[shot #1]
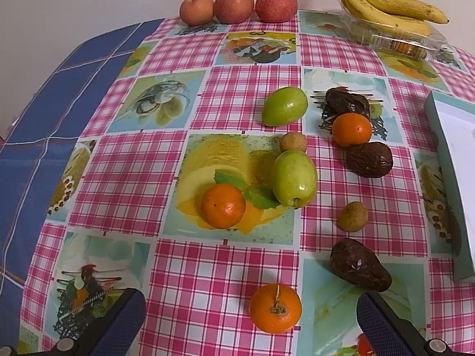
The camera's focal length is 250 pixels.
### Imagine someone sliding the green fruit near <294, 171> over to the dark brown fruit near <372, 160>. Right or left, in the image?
right

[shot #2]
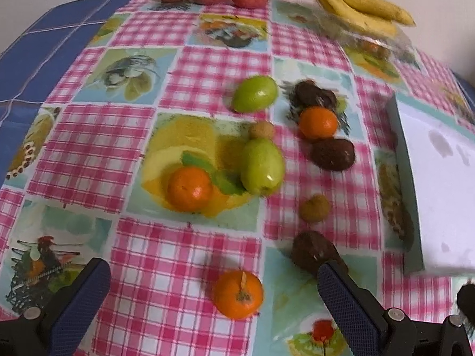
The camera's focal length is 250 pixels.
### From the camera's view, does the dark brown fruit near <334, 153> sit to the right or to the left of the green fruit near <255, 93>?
right

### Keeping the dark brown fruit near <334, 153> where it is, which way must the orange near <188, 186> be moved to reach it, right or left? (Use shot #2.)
right

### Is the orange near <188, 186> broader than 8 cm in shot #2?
no

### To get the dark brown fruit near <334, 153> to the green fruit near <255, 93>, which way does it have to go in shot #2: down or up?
up

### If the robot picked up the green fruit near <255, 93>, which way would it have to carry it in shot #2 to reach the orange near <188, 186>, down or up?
down

